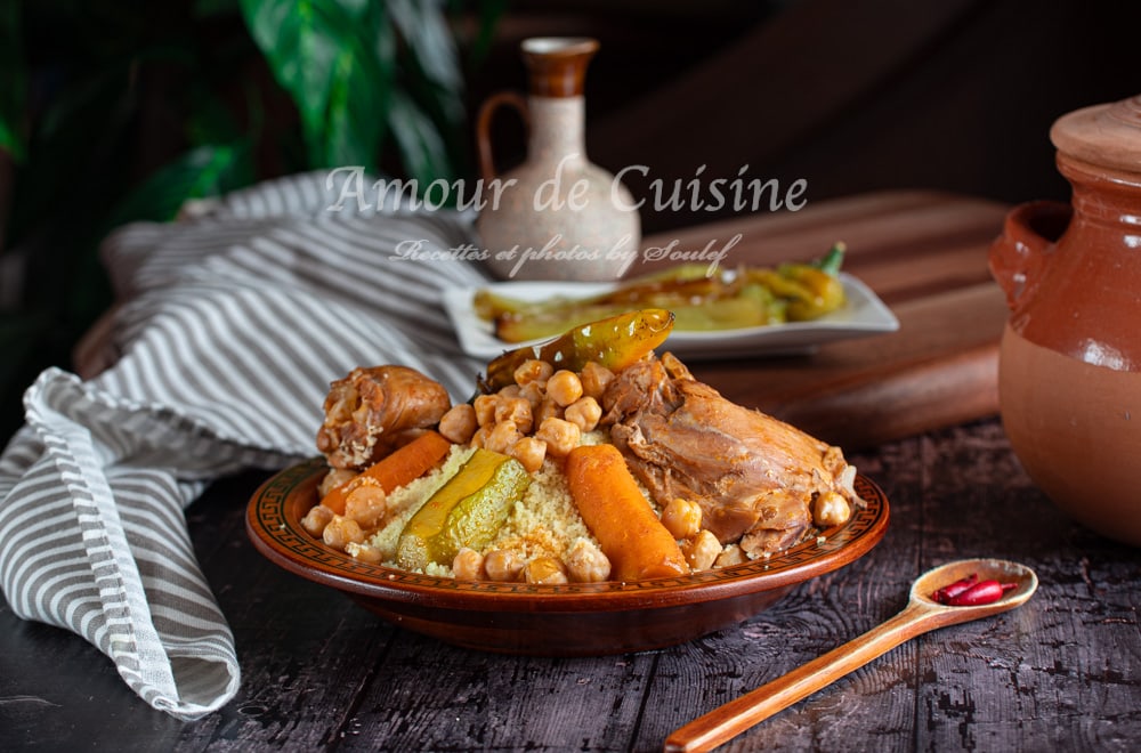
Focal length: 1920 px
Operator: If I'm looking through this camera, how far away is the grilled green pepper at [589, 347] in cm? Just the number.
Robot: 91.3
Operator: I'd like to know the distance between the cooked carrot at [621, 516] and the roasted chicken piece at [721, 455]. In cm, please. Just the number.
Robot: 6.0
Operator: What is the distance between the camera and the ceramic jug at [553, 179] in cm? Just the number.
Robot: 138.7
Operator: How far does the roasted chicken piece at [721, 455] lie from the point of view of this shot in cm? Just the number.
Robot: 88.7
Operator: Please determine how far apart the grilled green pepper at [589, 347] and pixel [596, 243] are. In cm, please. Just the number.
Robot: 47.8
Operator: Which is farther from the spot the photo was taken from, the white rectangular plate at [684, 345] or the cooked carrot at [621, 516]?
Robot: white rectangular plate
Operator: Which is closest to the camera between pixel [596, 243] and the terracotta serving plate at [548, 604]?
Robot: terracotta serving plate at [548, 604]
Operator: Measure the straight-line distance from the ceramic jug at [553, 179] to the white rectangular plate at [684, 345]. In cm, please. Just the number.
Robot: 23.6
